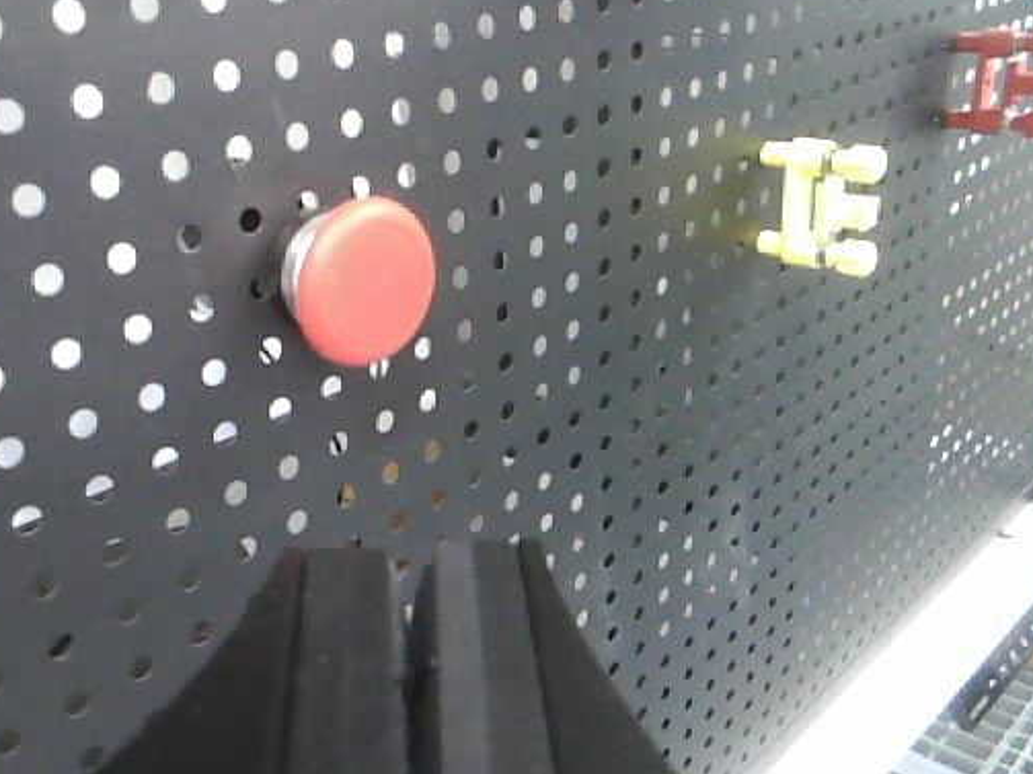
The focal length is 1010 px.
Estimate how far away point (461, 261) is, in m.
0.28
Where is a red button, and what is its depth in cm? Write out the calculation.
Pixel: (364, 278)
Edges: (326, 212), (399, 350)
Span in the image = sqrt((399 - 326)^2 + (350 - 212)^2) = 156 px
True span ≈ 3.7 cm
Depth = focal length * true span / span in the image = 1010 * 3.7 / 156 = 24.0 cm
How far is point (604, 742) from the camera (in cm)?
7.8
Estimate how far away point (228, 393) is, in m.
0.24
